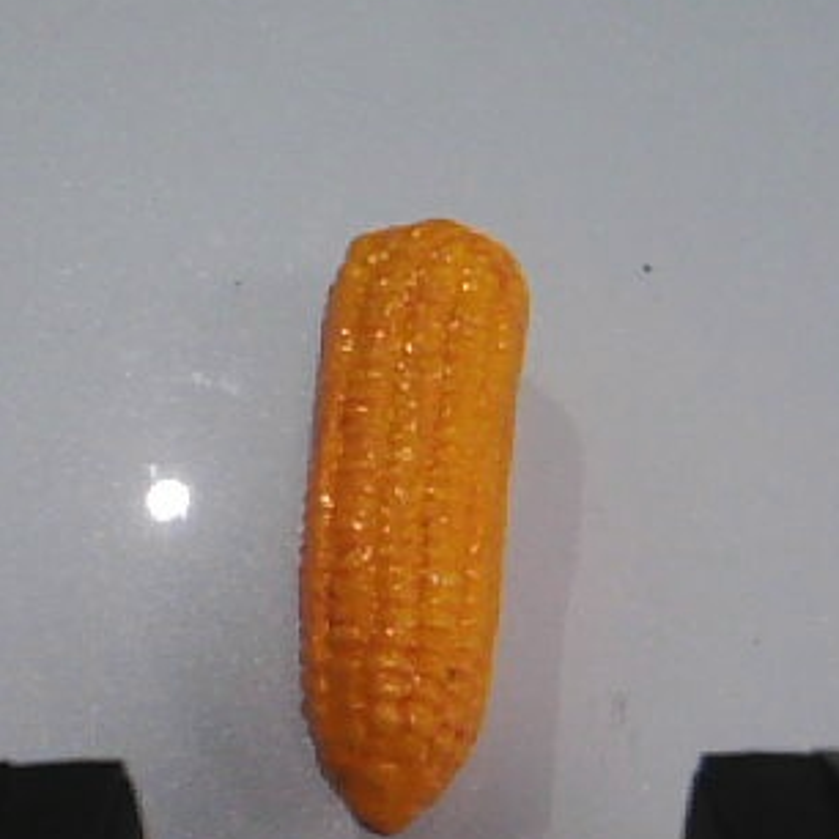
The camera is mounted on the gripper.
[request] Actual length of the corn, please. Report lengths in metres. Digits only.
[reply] 0.13
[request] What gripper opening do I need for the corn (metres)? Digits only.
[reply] 0.04
